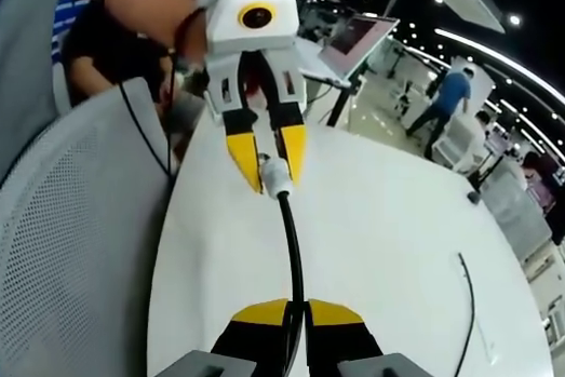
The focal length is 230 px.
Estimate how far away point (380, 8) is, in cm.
380.7
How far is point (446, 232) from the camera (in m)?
0.495
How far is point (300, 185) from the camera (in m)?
0.424
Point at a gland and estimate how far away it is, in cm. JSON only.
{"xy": [274, 177], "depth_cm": 15.9}
